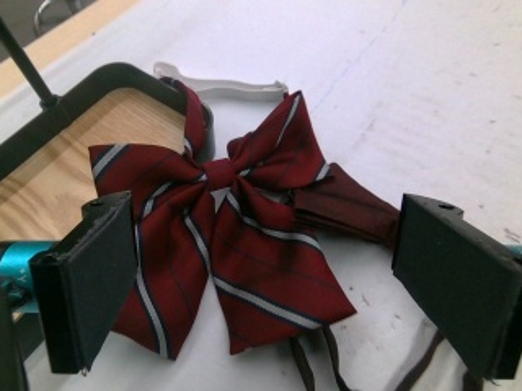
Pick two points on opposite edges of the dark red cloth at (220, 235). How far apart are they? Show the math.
Physical span: about 14.1 cm
Edge pixels: (196, 97), (240, 351)
Apparent span = sqrt((240 - 196)^2 + (351 - 97)^2) = 258 px
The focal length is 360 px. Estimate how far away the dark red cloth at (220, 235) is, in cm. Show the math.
Depth = focal length * physical span / apparent span = 360 * 14.1 / 258 = 19.7 cm
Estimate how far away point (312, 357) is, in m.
0.169
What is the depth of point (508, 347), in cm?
6.6
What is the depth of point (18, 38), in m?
1.384
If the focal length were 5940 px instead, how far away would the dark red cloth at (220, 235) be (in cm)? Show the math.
Depth = focal length * physical span / apparent span = 5940 * 14.1 / 258 = 324.6 cm
